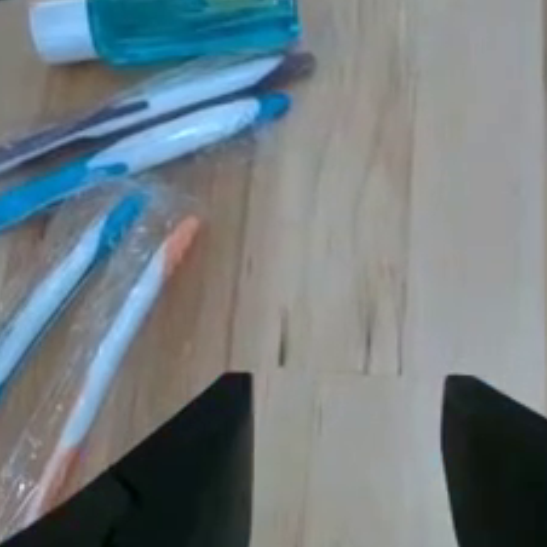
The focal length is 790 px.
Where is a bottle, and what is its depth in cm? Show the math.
Position in the image: (189, 10)
Endpoints: (33, 38), (297, 2)
Apparent span = sqrt((297 - 33)^2 + (38 - 2)^2) = 266 px
Real span ≈ 9.1 cm
Distance from the camera = focal length * real span / apparent span = 790 * 9.1 / 266 = 27.0 cm
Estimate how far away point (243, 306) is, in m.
0.252
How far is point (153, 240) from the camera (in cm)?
25.9
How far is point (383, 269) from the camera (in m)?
0.255
